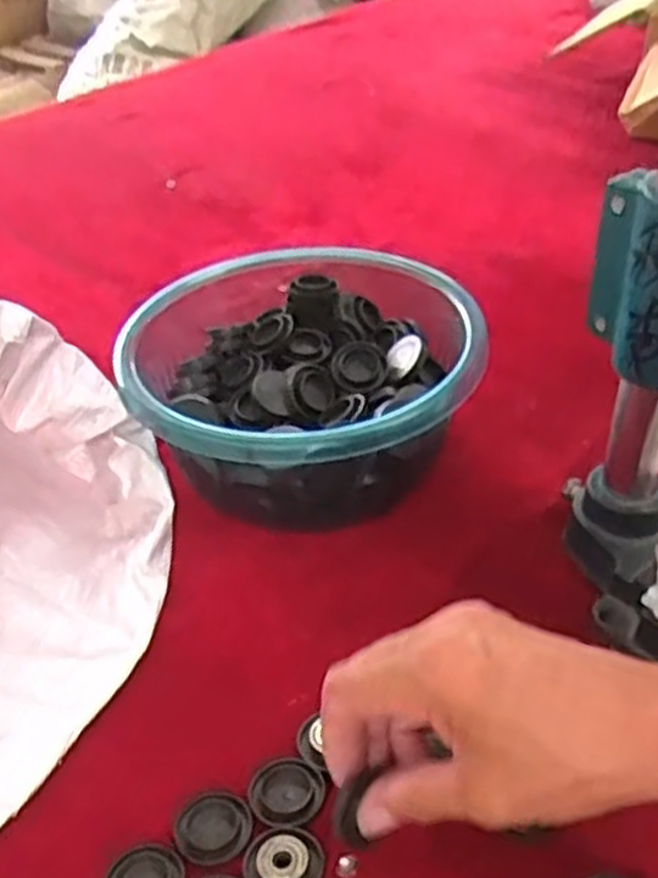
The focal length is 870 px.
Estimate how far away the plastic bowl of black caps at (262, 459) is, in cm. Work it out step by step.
Edges: (112, 367), (486, 367)
True size ≈ 23.1 cm
Size in the image = 486 - 112 = 374 px
Depth = focal length × true size / size in the image = 870 × 23.1 / 374 = 53.7 cm
